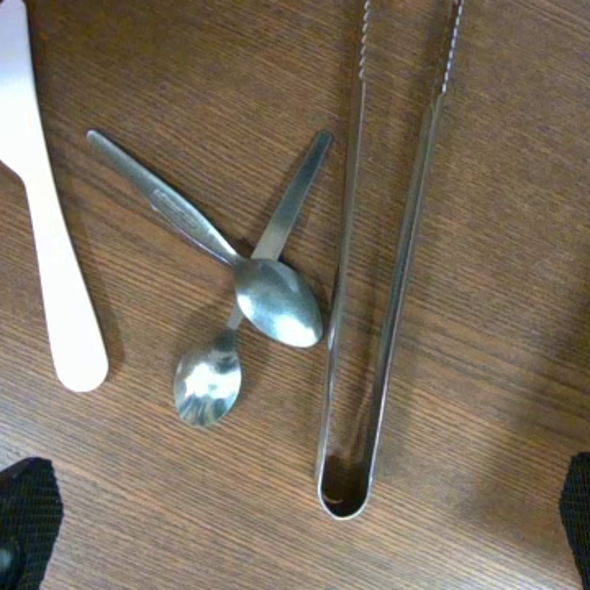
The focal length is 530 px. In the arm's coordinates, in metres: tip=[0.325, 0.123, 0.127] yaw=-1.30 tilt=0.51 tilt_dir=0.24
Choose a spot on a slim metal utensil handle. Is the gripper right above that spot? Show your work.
Slim metal utensil handle: pixel (343, 507)
Spot straight below the gripper: (306, 391)
Offset right in the picture ≈ 0.015 m
Offset up in the picture ≈ -0.050 m
Picture right, in the arm's axes = (cos(yaw), sin(yaw)) = (cos(-1.30), sin(-1.30)) = (0.267, -0.964)
Picture up, in the arm's axes = (-sin(yaw), cos(yaw)) = (0.964, 0.267)
Move = offset right * picture right + offset up * picture up = 0.015 * (0.267, -0.964) + (-0.050) * (0.964, 0.267) = (-0.044, -0.028) m
Goal = tip + move = (0.325, 0.123) + (-0.044, -0.028) = (0.281, 0.095) m
Length of the move = sqrt((-0.044)^2 + (-0.028)^2) = 0.052 m
Lined up (within 0.02 m)? 0.052 >= 0.02, so no
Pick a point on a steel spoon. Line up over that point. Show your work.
Steel spoon: pixel (274, 295)
Spot straight below the gripper: (306, 391)
Offset right in the picture ≈ -0.014 m
Offset up in the picture ≈ 0.041 m
Picture right, in the arm's axes = (cos(yaw), sin(yaw)) = (cos(-1.30), sin(-1.30)) = (0.267, -0.964)
Picture up, in the arm's axes = (-sin(yaw), cos(yaw)) = (0.964, 0.267)
Move = offset right * picture right + offset up * picture up = -0.014 * (0.267, -0.964) + 0.041 * (0.964, 0.267) = (0.036, 0.024) m
Goal = tip + move = (0.325, 0.123) + (0.036, 0.024) = (0.361, 0.147) m
Length of the move = sqrt(0.036^2 + 0.024^2) = 0.043 m
Already lined up (within 0.02 m)? 0.043 >= 0.02, so no
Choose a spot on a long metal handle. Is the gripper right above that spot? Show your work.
Long metal handle: pixel (194, 226)
Spot straight below the gripper: (306, 391)
Offset right in the picture ≈ -0.050 m
Offset up in the picture ≈ 0.071 m
Picture right, in the arm's axes = (cos(yaw), sin(yaw)) = (cos(-1.30), sin(-1.30)) = (0.267, -0.964)
Picture up, in the arm's axes = (-sin(yaw), cos(yaw)) = (0.964, 0.267)
Move = offset right * picture right + offset up * picture up = -0.050 * (0.267, -0.964) + 0.071 * (0.964, 0.267) = (0.055, 0.067) m
Goal = tip + move = (0.325, 0.123) + (0.055, 0.067) = (0.380, 0.190) m
Length of the move = sqrt(0.055^2 + 0.067^2) = 0.087 m
Lined up (within 0.02 m)? 0.087 >= 0.02, so no
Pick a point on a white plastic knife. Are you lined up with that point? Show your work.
White plastic knife: pixel (77, 346)
Spot straight below the gripper: (306, 391)
Offset right in the picture ≈ -0.097 m
Offset up in the picture ≈ 0.020 m
Picture right, in the arm's axes = (cos(yaw), sin(yaw)) = (cos(-1.30), sin(-1.30)) = (0.267, -0.964)
Picture up, in the arm's axes = (-sin(yaw), cos(yaw)) = (0.964, 0.267)
Move = offset right * picture right + offset up * picture up = -0.097 * (0.267, -0.964) + 0.020 * (0.964, 0.267) = (-0.007, 0.099) m
Goal = tip + move = (0.325, 0.123) + (-0.007, 0.099) = (0.318, 0.222) m
Length of the move = sqrt((-0.007)^2 + 0.099^2) = 0.099 m
Lined up (within 0.02 m)? 0.099 >= 0.02, so no
